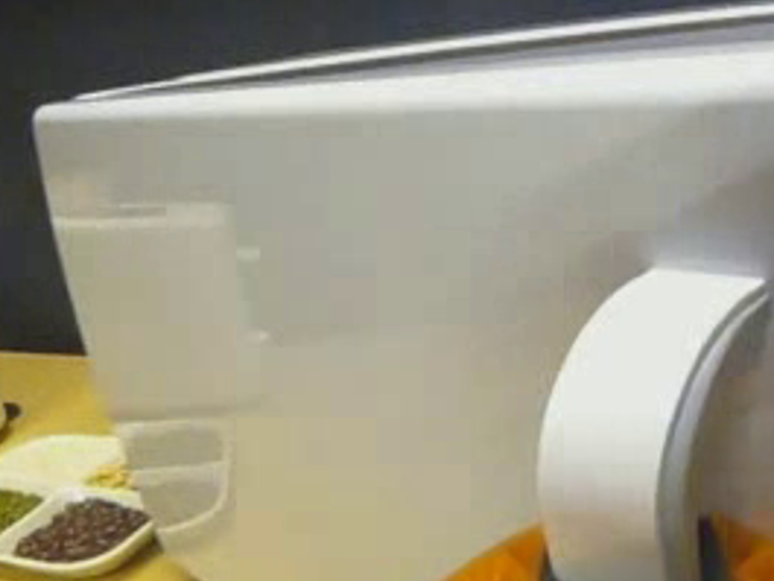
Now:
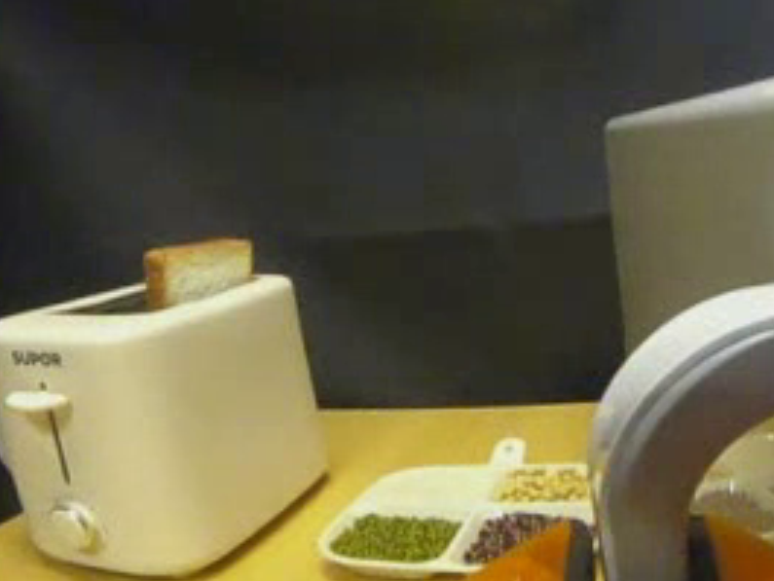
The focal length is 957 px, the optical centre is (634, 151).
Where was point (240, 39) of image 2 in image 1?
out of view
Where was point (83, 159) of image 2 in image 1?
out of view
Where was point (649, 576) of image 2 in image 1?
on the gripper
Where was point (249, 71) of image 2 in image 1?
out of view
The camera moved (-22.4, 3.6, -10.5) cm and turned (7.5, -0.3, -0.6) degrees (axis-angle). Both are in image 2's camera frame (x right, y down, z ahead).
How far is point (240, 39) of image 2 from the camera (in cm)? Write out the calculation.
Match in image 1: out of view, so can't triangulate
Depth by eye ≈ 81.8 cm
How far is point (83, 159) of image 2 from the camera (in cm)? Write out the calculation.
Match in image 1: out of view, so can't triangulate
Depth by eye ≈ 82.3 cm
